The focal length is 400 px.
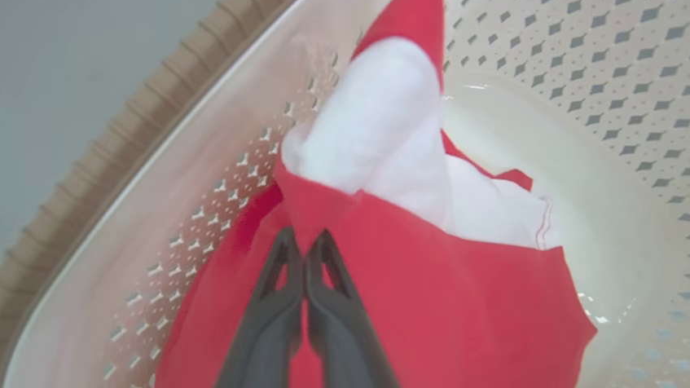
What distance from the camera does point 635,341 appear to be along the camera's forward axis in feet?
0.696

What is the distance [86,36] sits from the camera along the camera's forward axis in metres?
0.275

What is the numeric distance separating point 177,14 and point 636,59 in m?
0.275

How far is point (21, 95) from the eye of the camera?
10.50 inches

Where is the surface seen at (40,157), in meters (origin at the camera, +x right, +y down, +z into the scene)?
(-0.215, -0.025, 0.260)

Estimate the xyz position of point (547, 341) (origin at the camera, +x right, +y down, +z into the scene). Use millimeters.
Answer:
(85, 62, 179)

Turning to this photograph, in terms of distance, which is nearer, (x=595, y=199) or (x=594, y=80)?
(x=594, y=80)

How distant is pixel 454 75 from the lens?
0.217 meters

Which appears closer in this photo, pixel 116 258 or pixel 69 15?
pixel 116 258

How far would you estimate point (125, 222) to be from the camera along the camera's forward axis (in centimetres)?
11.3

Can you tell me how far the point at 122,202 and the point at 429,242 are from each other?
98 mm

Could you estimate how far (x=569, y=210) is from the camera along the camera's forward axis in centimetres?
24.1

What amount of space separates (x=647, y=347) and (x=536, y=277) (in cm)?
8.5

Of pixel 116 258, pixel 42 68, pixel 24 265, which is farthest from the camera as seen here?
pixel 42 68

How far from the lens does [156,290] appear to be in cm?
14.2

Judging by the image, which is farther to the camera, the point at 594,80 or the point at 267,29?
the point at 594,80

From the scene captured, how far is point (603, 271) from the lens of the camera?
233 millimetres

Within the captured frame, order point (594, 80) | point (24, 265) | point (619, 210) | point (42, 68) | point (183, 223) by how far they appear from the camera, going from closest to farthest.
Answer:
point (24, 265) < point (183, 223) < point (594, 80) < point (619, 210) < point (42, 68)

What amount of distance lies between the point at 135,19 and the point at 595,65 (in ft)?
0.950

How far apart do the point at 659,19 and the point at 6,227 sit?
0.372 meters

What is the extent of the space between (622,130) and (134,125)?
8.14 inches

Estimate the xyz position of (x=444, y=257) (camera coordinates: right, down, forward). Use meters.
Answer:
(0.035, 0.022, 0.148)

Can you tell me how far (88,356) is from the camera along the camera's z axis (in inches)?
4.87
